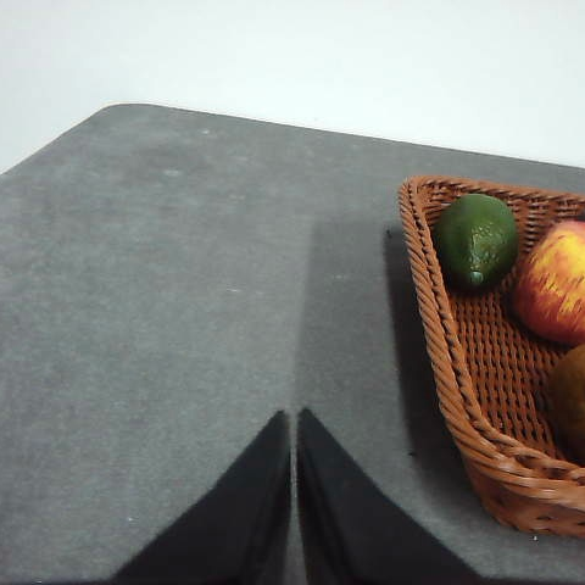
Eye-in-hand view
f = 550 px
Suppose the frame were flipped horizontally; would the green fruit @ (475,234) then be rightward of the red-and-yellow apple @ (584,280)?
Yes.
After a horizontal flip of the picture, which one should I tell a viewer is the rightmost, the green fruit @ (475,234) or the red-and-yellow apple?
The green fruit.
